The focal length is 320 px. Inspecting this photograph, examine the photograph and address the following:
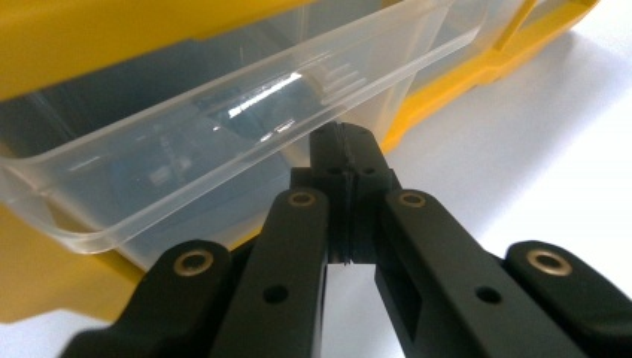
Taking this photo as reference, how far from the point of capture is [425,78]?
0.629 feet

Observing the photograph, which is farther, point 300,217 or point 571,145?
point 571,145

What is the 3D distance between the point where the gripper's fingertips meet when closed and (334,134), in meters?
0.016

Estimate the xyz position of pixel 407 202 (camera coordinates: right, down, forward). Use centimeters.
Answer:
(2.3, 0.6, 8.1)

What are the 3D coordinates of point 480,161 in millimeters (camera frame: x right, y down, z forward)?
(100, -11, 195)

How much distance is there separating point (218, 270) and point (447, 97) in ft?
0.574

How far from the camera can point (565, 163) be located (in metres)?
0.202

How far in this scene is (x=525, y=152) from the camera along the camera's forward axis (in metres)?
0.203

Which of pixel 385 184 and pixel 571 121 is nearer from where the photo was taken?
pixel 385 184

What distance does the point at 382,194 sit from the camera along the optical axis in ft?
0.298

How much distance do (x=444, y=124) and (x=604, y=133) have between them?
0.383 ft

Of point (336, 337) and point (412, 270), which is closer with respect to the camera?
point (412, 270)

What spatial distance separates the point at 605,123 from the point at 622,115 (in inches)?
0.79

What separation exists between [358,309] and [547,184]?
0.140 m

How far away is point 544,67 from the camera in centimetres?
25.2

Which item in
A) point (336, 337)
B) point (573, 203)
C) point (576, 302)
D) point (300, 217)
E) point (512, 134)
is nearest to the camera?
point (576, 302)

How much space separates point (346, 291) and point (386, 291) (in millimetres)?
65

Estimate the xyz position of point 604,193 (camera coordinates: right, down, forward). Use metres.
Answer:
(0.174, 0.008, 0.193)

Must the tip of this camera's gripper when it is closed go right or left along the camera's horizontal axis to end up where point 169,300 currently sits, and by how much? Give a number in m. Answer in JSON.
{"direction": "left", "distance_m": 0.030}

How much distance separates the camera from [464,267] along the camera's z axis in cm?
6.0

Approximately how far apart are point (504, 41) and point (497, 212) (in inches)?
4.45

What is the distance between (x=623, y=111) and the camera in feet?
0.774

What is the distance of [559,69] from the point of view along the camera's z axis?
25.3 cm

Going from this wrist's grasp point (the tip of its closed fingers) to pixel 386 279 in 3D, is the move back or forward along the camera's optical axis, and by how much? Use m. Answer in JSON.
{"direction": "back", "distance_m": 0.023}

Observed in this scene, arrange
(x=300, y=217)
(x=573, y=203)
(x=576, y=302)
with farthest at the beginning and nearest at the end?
(x=573, y=203)
(x=300, y=217)
(x=576, y=302)

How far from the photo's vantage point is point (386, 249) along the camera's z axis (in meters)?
0.084

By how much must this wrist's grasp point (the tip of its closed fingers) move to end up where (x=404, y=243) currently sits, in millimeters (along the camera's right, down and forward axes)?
(15, 19, -38)
